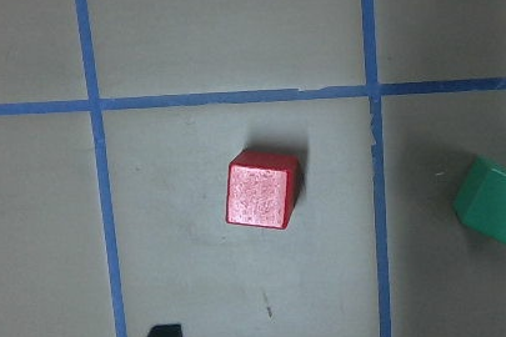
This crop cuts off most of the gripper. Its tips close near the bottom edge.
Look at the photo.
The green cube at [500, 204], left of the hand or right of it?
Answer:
right
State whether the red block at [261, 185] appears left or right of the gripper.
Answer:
left
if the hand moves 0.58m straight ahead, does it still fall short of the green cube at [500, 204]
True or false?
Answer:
false
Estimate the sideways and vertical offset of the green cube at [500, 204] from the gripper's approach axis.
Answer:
right: 0.129m and down: 0.033m
